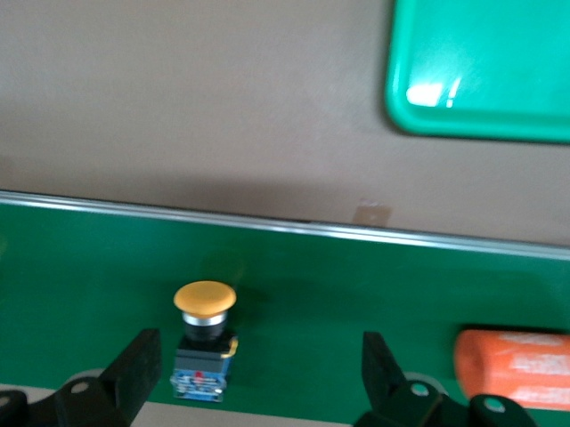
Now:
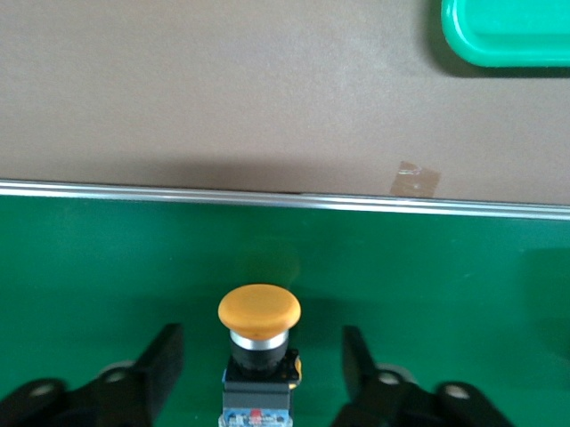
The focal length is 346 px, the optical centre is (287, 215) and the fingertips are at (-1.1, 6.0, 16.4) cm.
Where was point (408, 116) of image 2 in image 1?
[366, 163]
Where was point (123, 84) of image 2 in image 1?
[150, 128]
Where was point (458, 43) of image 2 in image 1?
[397, 114]
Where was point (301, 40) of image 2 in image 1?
[286, 105]
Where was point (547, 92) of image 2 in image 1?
[471, 153]
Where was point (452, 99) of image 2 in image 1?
[400, 153]
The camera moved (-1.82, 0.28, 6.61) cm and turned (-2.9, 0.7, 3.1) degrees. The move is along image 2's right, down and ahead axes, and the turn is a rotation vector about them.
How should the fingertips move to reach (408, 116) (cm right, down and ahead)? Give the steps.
Same point in image 1: (366, 163)
Lens distortion: small
Corrected for the turn = (366, 163) rotated by (2.9, -0.7, -3.1) degrees = (359, 141)
Parallax in x = 359 - 408 = -49 px
Pixels from centre = 359 - 287 = 72 px
Depth = (focal length * move right - pixels from centre * move ahead) / parallax = (346 * (-1.82) - 72 * 6.61) / (-49) = (-629.72 - 475.92) / (-49) = -1105.64 / (-49) = 22.6 cm
Right of the camera = (x - centre x) * depth / focal length = (408 - 287) * 22.6 / 346 = 7.9 cm
Down from the camera = (y - centre y) * depth / focal length = (116 - 215) * 22.6 / 346 = -6.5 cm
Offset = (right, down, depth) - fingertips = (7.9, -6.5, 22.6) - (-1.1, 6.0, 16.4) = (9.0, -12.5, 6.2) cm
Would closing now pinch that exact spot? no
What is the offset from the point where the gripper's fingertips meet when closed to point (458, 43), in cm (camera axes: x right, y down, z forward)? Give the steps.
Same point in image 1: (397, 114)
Lens distortion: small
Corrected for the turn = (397, 114) rotated by (2.9, -0.7, -3.1) degrees = (388, 89)
Parallax in x = 388 - 458 = -70 px
Pixels from centre = 388 - 287 = 101 px
Depth = (focal length * move right - pixels from centre * move ahead) / parallax = (346 * (-1.82) - 101 * 6.61) / (-70) = (-629.72 - 667.61) / (-70) = -1297.33 / (-70) = 18.5 cm
Right of the camera ≈ 9.2 cm
Down from the camera ≈ -9.3 cm
Offset = (right, down, depth) - fingertips = (9.2, -9.3, 18.5) - (-1.1, 6.0, 16.4) = (10.3, -15.3, 2.1) cm
Would closing now pinch that exact spot? no
